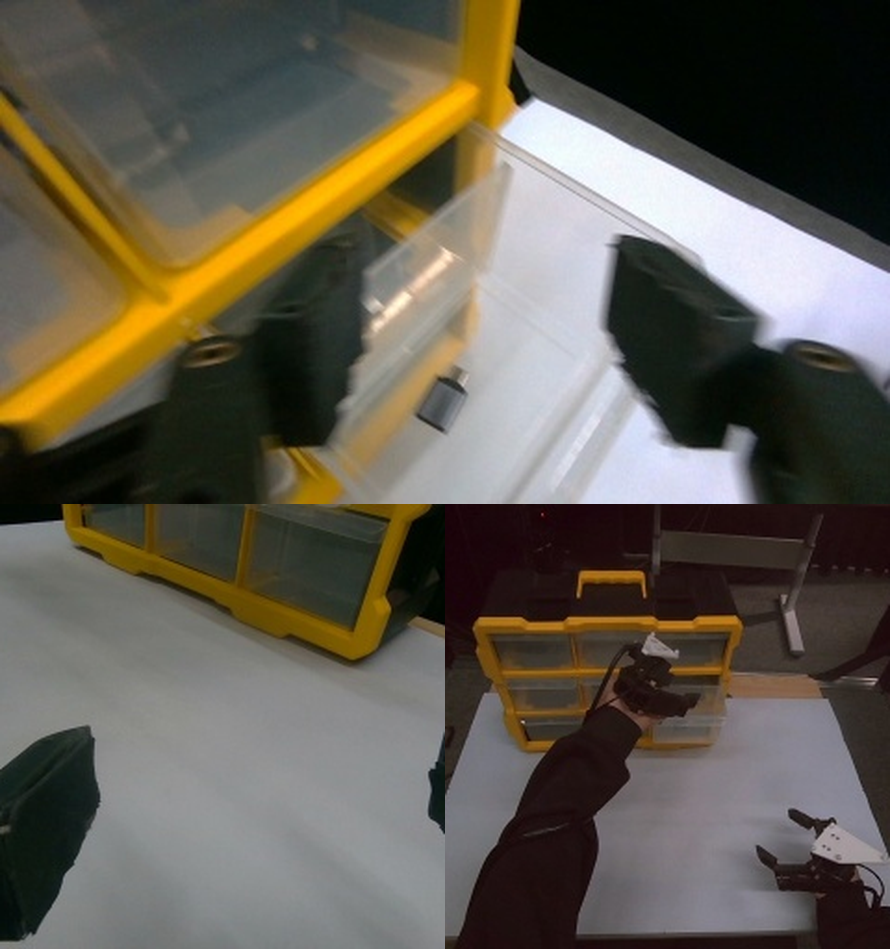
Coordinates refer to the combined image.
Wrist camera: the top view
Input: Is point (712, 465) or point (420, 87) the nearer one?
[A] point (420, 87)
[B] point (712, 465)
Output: A
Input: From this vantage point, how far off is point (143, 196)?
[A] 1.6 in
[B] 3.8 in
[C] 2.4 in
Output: B
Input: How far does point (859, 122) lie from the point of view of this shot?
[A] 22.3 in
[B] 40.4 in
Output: B
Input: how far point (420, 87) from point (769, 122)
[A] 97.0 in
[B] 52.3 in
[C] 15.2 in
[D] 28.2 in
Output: B
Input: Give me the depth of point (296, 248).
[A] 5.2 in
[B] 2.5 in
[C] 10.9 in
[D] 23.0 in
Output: A
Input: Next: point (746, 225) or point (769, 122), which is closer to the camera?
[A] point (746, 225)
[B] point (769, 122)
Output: A
